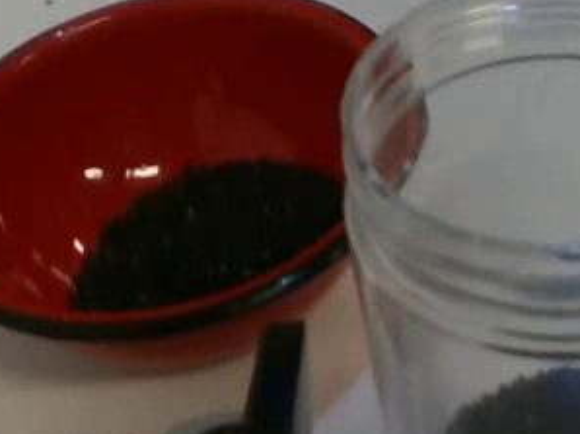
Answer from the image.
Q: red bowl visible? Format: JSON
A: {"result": true}
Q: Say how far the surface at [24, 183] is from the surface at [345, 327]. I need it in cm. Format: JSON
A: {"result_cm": 11.9}
